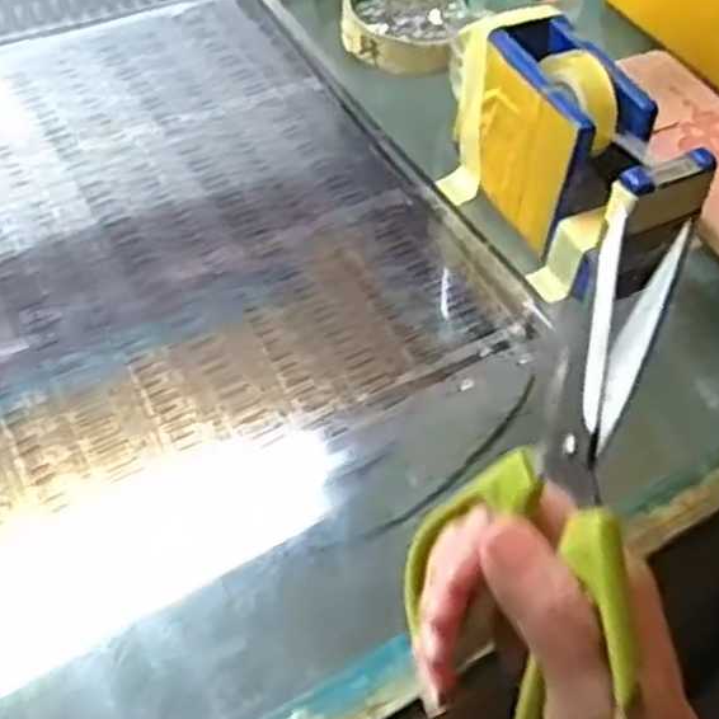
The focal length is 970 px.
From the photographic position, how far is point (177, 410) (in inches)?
16.08

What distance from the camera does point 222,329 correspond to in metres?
0.439

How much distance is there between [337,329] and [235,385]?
0.181ft

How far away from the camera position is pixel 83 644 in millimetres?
341

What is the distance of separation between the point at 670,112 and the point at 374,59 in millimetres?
174

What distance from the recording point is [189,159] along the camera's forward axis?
1.688ft

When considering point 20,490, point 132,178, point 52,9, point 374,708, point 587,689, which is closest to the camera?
point 587,689

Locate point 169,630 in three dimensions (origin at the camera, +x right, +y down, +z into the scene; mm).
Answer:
(-67, 96, 347)

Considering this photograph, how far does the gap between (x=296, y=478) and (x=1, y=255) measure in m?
0.187

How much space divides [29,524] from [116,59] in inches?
12.16

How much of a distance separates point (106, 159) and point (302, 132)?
106mm

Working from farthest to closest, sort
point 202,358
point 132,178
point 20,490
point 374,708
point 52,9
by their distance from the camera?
point 52,9
point 132,178
point 202,358
point 20,490
point 374,708

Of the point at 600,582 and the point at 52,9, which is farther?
the point at 52,9

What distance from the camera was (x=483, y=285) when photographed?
460mm

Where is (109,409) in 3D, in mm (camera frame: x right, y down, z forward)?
(-104, 21, 407)

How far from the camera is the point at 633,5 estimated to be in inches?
24.76

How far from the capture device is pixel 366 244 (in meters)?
0.479

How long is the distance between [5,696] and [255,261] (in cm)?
22.2

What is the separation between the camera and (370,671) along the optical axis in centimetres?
34.6

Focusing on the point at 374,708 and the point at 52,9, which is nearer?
the point at 374,708

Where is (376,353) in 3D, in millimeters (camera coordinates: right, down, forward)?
(8, -3, 435)

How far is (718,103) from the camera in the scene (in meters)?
0.549

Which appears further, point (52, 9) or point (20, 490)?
point (52, 9)
